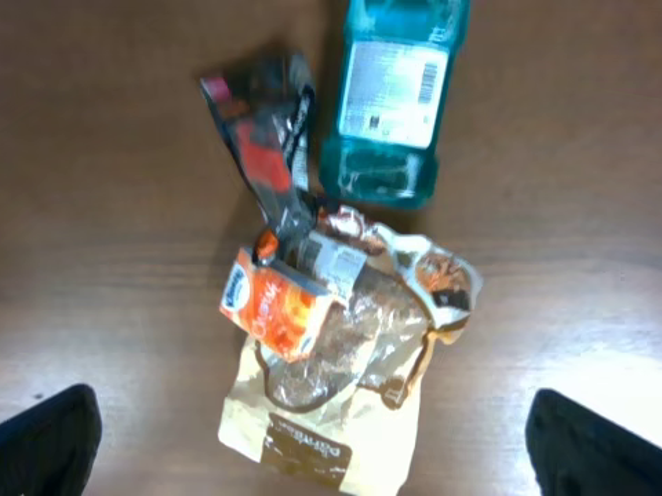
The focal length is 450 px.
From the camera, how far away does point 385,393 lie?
31.6 centimetres

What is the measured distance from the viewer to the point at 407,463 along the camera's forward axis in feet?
1.09

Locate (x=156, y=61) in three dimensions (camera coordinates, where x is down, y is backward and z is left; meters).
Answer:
(-0.137, -0.320, 0.128)

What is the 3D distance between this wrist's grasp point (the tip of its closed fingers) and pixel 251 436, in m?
0.30

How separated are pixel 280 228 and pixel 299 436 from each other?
16.3cm

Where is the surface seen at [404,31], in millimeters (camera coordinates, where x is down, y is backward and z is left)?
(-128, -264, -43)

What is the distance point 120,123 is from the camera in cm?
33.3

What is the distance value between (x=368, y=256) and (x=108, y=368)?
0.25 meters

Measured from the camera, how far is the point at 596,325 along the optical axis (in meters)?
0.32

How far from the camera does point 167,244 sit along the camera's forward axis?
350 mm

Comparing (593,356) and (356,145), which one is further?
(593,356)

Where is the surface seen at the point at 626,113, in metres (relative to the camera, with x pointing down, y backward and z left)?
(-0.086, -0.292, -0.189)

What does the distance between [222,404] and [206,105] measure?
24.3 centimetres

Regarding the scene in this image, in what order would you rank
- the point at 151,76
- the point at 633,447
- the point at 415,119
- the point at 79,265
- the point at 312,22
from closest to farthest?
the point at 633,447
the point at 415,119
the point at 312,22
the point at 151,76
the point at 79,265

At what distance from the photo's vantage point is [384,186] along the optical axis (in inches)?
11.15

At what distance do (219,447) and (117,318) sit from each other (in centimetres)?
14.2

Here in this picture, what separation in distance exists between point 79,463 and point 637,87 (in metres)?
0.35

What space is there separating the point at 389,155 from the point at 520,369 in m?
0.19

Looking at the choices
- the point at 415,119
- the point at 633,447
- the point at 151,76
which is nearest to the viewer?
the point at 633,447

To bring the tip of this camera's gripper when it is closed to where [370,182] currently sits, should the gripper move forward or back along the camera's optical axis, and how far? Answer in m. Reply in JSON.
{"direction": "forward", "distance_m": 0.189}

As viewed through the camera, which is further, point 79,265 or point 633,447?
point 79,265

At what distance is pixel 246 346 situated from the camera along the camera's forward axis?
0.36 m

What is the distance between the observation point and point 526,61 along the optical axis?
292 millimetres

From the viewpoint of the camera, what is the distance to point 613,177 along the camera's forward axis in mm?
301

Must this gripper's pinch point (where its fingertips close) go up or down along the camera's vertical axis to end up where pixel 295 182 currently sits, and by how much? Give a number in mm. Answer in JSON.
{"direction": "up", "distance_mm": 78}

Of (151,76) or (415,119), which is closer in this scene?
(415,119)

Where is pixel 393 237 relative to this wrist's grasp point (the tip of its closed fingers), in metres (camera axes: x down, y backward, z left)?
(-0.042, -0.210, -0.046)
